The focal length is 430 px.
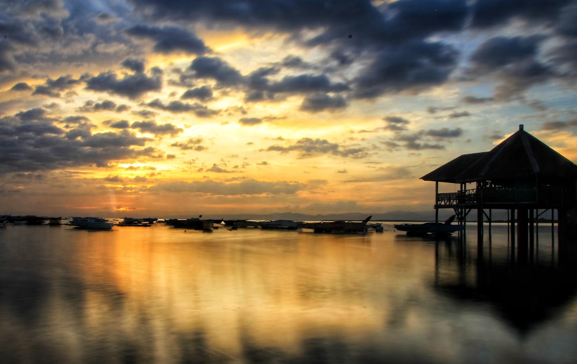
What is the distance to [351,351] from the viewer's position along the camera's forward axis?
27.6 feet

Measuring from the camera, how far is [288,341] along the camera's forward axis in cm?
908

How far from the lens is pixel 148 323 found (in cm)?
1059

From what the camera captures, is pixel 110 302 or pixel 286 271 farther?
pixel 286 271

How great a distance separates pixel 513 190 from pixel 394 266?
14.7 metres

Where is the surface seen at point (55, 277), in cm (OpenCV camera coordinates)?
(-1018, 416, 1869)

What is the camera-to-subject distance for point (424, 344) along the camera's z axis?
8.88 metres

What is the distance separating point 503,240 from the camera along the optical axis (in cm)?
4588

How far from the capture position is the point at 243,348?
861 centimetres

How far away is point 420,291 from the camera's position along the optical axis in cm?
1509

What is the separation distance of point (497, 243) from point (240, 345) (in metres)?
39.4

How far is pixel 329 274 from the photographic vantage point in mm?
19609

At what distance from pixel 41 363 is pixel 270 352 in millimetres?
4126

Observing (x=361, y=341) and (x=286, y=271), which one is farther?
(x=286, y=271)

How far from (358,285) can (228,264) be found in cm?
895

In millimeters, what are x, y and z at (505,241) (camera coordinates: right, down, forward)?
(22610, 6185, 44469)

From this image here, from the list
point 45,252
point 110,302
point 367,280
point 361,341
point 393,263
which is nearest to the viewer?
point 361,341

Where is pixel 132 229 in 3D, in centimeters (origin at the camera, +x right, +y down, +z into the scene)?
(-2858, 867, 7825)

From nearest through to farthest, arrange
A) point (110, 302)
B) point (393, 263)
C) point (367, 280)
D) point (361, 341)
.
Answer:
point (361, 341) < point (110, 302) < point (367, 280) < point (393, 263)

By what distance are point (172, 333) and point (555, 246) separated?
37.9m

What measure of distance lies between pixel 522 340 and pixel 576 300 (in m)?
5.84

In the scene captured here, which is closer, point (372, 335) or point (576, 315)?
point (372, 335)

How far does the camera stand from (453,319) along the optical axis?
10938 mm
